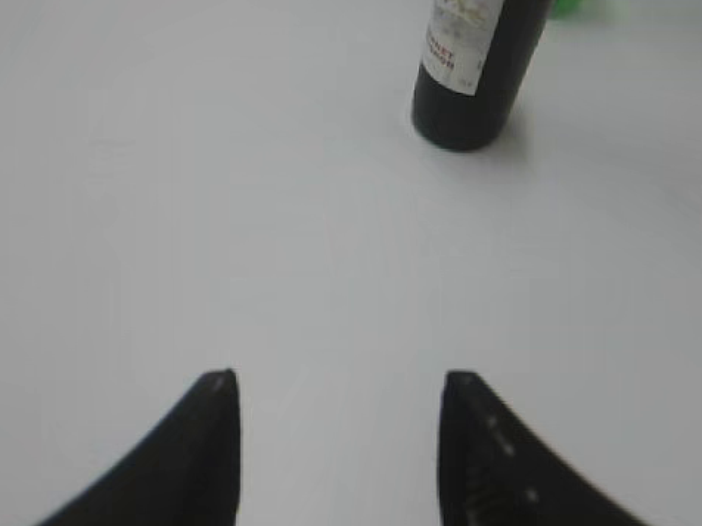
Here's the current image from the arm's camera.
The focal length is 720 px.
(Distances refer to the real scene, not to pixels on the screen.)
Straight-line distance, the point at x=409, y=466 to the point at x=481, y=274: 113 mm.
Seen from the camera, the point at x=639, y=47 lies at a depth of 509 mm.
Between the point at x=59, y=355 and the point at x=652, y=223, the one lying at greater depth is the point at x=652, y=223.
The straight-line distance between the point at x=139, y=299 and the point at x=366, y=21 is 263 mm.
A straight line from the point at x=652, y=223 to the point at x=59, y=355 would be 325 mm long.
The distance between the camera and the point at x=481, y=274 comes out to 389 mm.
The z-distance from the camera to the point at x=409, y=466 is 329 mm.
